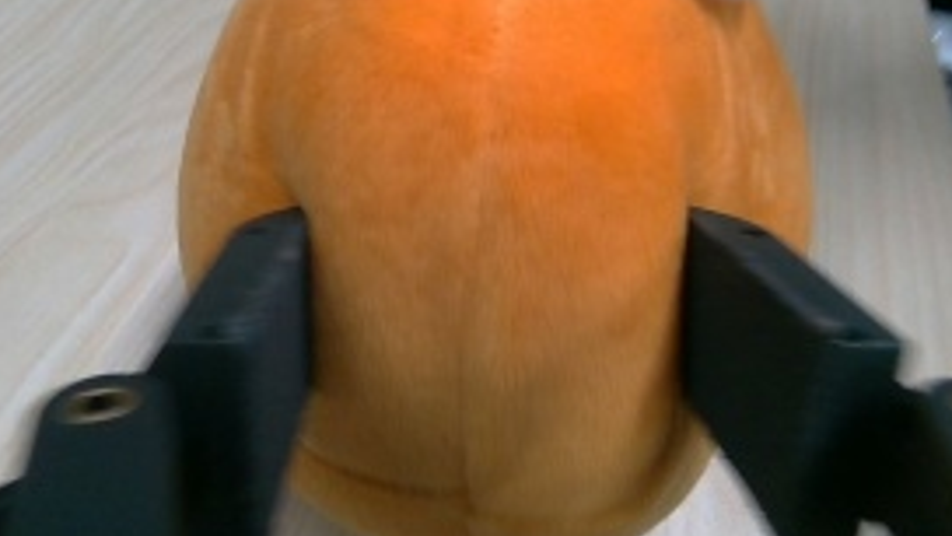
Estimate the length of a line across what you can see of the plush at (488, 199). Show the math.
Actual size ≈ 7.2 cm
Edges: (208, 75), (678, 284)
Size in the image = √((678 - 208)² + (284 - 75)²) = 514 px
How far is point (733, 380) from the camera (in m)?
0.086
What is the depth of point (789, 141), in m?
0.128
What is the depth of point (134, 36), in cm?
26.7
